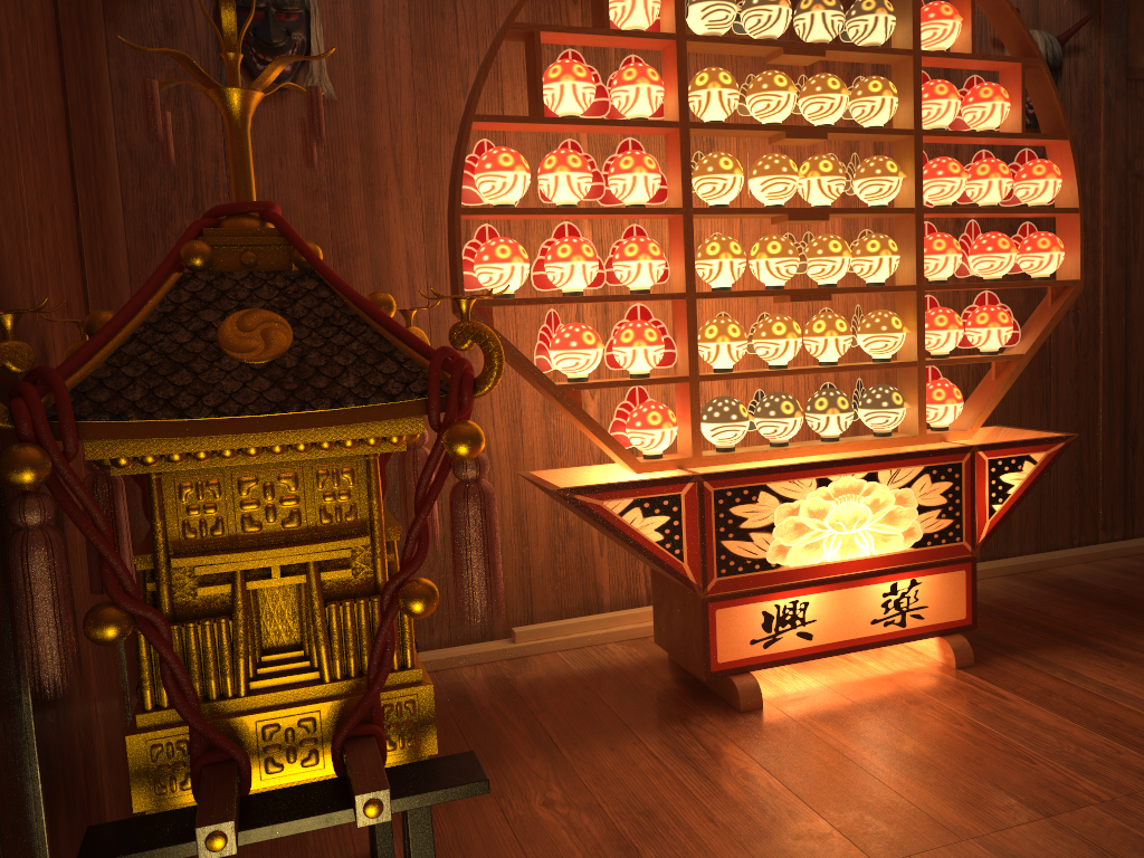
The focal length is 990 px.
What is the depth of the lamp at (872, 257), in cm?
286.2
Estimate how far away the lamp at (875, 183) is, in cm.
284.9
